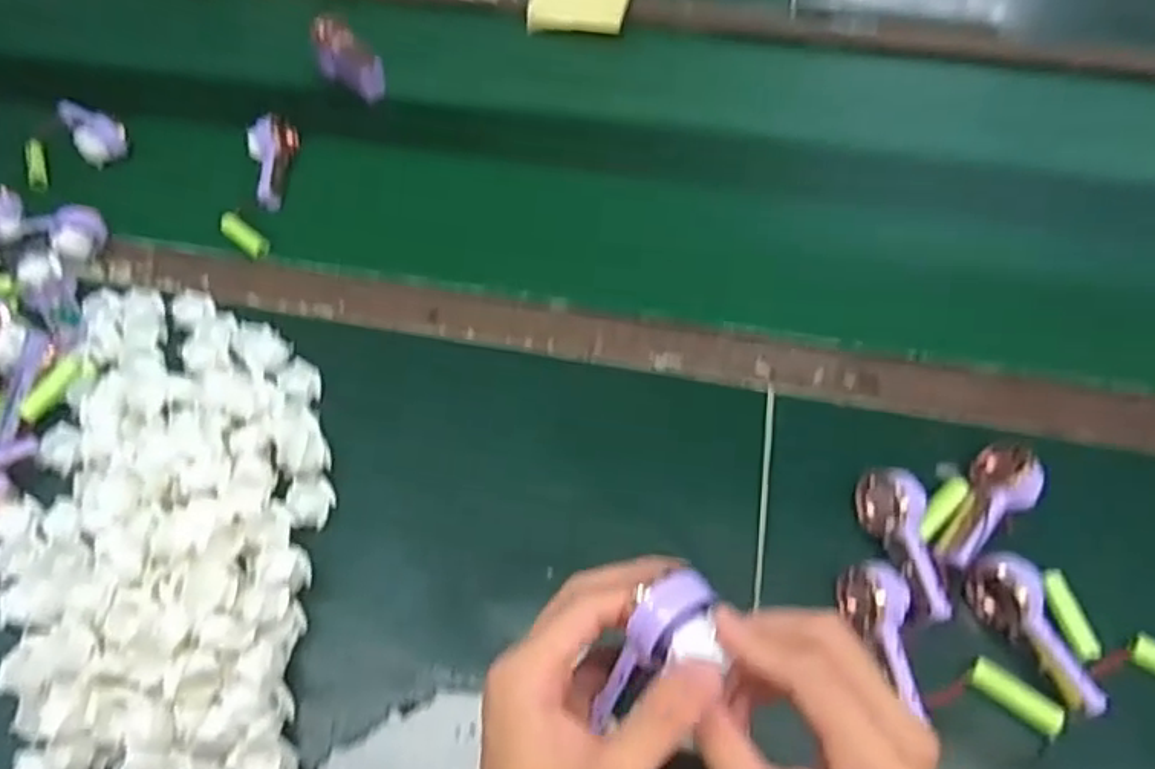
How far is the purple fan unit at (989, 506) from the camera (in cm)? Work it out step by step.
Endpoints: (1018, 445), (961, 572)
Real size ≈ 8.9 cm
Size in pixels = sqrt((1018 - 961)^2 + (572 - 445)^2) = 139 px
Focal length ≈ 850 px
Distance from the camera = focal length * real size / size in pixels = 850 * 8.9 / 139 = 54.4 cm
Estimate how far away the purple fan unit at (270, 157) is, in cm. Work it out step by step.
Endpoints: (260, 116), (276, 212)
Real size ≈ 8.9 cm
Size in pixels = sqrt((276 - 260)^2 + (212 - 116)^2) = 97 px
Distance from the camera = focal length * real size / size in pixels = 850 * 8.9 / 97 = 78.0 cm
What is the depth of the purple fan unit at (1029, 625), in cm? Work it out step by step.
Endpoints: (997, 552), (1086, 718)
Real size ≈ 11.1 cm
Size in pixels = sqrt((1086 - 997)^2 + (718 - 552)^2) = 188 px
Distance from the camera = focal length * real size / size in pixels = 850 * 11.1 / 188 = 50.2 cm
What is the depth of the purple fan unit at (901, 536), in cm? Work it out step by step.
Endpoints: (887, 467), (922, 617)
Real size ≈ 9.7 cm
Size in pixels = sqrt((922 - 887)^2 + (617 - 467)^2) = 154 px
Distance from the camera = focal length * real size / size in pixels = 850 * 9.7 / 154 = 53.5 cm
